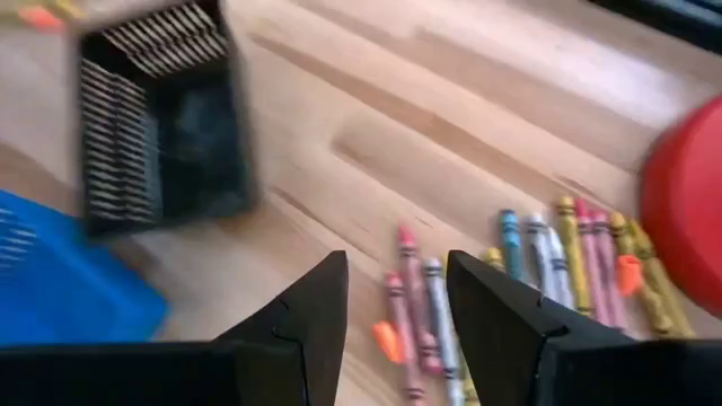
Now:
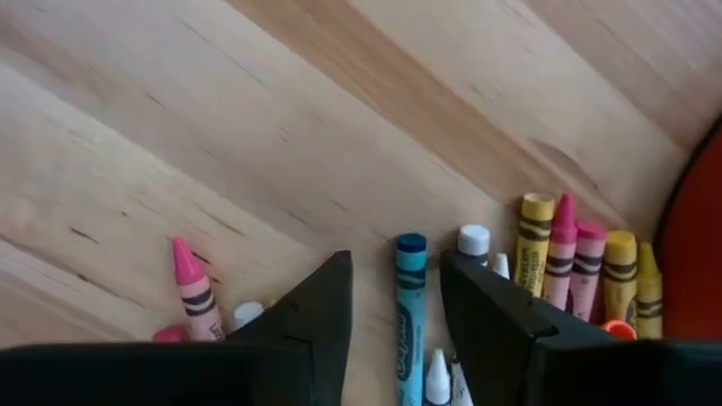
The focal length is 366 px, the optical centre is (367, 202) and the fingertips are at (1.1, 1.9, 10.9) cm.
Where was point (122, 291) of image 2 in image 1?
[369, 252]
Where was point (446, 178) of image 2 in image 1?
[519, 192]
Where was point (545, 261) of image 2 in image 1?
[575, 226]
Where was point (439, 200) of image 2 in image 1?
[517, 202]
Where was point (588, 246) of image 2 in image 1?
[596, 217]
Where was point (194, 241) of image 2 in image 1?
[407, 227]
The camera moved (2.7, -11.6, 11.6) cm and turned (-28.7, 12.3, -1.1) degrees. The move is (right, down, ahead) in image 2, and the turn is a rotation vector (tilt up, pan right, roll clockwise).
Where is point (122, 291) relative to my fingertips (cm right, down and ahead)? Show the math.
Same point in image 1: (369, 252)
Lens distortion: small
Without the rotation = (369, 252) rotated by (28.7, -12.3, 1.1) degrees = (286, 59)
Disparity in y = 59 - 291 = -232 px
Pixels from centre = 59 - 202 = -143 px
Depth = (focal length * move down - pixels from centre * move ahead) / disparity = (366 * (-11.6) - (-143) * 11.6) / (-232) = (-4245.6 - (-1658.8)) / (-232) = -2586.8 / (-232) = 11.2 cm
Right of the camera = (x - centre x) * depth / focal length = (122 - 367) * 11.2 / 366 = -7.5 cm
Down from the camera = (y - centre y) * depth / focal length = (291 - 202) * 11.2 / 366 = 2.7 cm
Offset = (right, down, depth) - fingertips = (-7.5, 2.7, 11.2) - (1.1, 1.9, 10.9) = (-8.6, 0.8, 0.3) cm
Between the fingers? no
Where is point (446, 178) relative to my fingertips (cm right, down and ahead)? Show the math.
Same point in image 1: (519, 192)
Lens distortion: small
Without the rotation = (519, 192) rotated by (28.7, -12.3, 1.1) degrees = (449, -2)
Disparity in y = -2 - 178 = -180 px
Pixels from centre = -2 - 202 = -204 px
Depth = (focal length * move down - pixels from centre * move ahead) / disparity = (366 * (-11.6) - (-204) * 11.6) / (-180) = (-4245.6 - (-2366.4)) / (-180) = -1879.2 / (-180) = 10.4 cm
Right of the camera = (x - centre x) * depth / focal length = (446 - 367) * 10.4 / 366 = 2.2 cm
Down from the camera = (y - centre y) * depth / focal length = (178 - 202) * 10.4 / 366 = -0.7 cm
Offset = (right, down, depth) - fingertips = (2.2, -0.7, 10.4) - (1.1, 1.9, 10.9) = (1.1, -2.6, -0.5) cm
Between the fingers? no
